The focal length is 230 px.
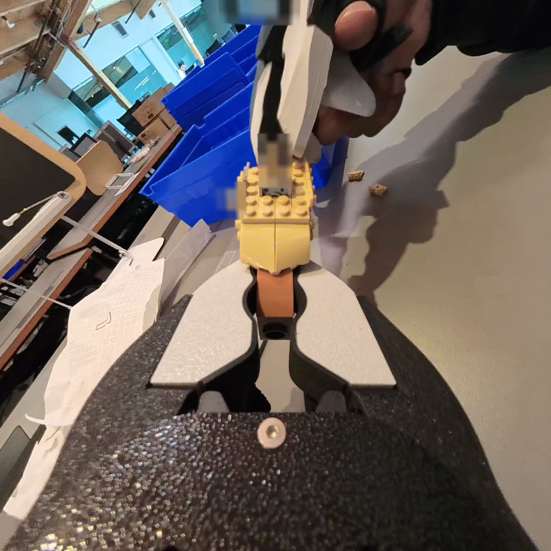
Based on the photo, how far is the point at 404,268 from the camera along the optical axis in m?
0.180

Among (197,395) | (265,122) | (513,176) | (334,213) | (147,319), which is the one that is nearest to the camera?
(197,395)

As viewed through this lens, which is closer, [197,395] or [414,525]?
[414,525]

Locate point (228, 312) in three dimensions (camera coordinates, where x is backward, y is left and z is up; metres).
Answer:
(-0.085, 0.017, -0.014)

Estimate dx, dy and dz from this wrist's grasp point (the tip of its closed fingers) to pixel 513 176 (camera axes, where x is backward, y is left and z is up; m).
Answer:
(-0.033, -0.182, 0.065)

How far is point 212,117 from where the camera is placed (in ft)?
1.451

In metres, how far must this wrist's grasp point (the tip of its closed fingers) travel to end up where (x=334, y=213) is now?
0.146

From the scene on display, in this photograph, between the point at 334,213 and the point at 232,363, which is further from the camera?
the point at 334,213

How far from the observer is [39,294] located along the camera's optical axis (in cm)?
140.4

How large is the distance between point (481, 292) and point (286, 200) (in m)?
0.138

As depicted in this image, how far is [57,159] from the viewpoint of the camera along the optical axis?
43.9cm

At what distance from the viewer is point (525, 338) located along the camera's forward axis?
0.406ft

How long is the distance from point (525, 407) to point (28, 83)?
8.416m

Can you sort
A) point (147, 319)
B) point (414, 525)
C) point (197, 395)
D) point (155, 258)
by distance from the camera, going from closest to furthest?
1. point (414, 525)
2. point (197, 395)
3. point (147, 319)
4. point (155, 258)

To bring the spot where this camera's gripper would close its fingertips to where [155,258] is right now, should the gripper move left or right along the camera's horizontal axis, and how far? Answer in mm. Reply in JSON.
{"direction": "left", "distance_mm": 237}

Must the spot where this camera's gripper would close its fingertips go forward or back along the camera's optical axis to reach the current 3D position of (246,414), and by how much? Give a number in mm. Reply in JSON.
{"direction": "back", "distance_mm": 91}

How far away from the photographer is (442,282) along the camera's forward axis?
16.1 cm

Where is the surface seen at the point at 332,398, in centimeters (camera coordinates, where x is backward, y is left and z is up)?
(-5.8, -1.4, -3.1)

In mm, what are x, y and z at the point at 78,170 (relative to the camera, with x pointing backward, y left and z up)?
(-461, 392, 209)

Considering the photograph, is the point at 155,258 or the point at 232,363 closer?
the point at 232,363

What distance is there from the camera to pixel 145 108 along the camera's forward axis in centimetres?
218.9

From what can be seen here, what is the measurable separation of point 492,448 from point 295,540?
0.423 feet

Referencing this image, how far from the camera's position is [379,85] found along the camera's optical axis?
168 millimetres

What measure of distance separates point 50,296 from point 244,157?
1.552 metres

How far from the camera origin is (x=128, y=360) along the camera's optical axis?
68 mm

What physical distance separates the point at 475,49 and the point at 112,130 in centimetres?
314.2

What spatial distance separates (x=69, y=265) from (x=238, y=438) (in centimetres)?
185.1
